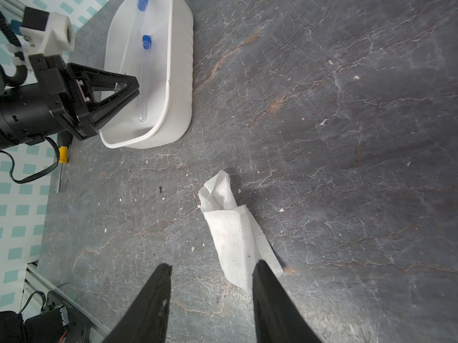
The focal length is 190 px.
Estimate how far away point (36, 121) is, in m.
0.224
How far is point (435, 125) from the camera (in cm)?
15.4
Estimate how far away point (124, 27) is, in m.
0.362
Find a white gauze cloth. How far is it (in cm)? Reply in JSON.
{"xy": [241, 243], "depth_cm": 19.3}
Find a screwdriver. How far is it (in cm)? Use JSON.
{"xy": [67, 141], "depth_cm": 53.7}
